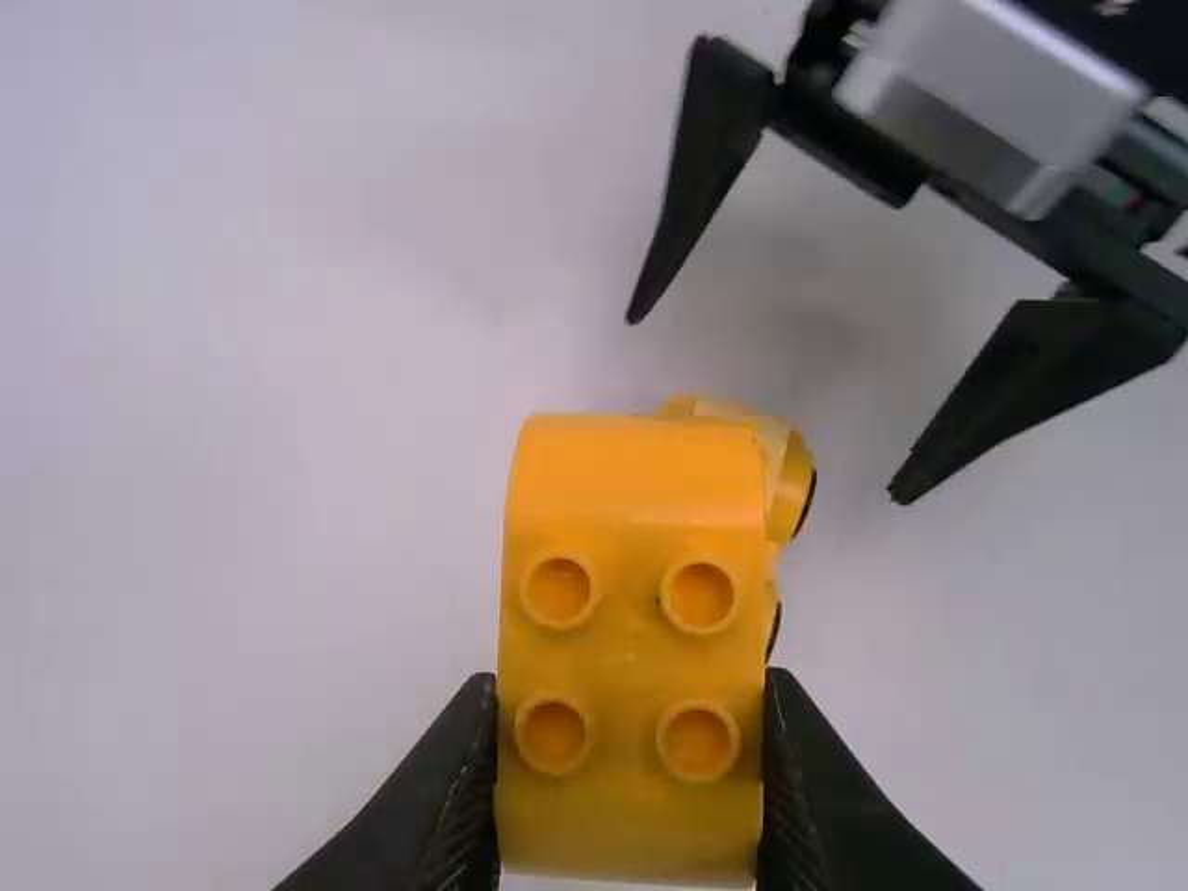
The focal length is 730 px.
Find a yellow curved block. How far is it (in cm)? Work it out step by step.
Pixel: (637, 546)
Edges: (499, 642), (764, 654)
Size in pixels = √((764 − 499)² + (654 − 642)²) = 265 px
True size ≈ 3.2 cm
Distance = focal length × true size / size in pixels = 730 × 3.2 / 265 = 8.8 cm
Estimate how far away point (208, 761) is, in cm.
23.3
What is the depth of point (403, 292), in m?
0.287
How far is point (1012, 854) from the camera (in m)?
0.230
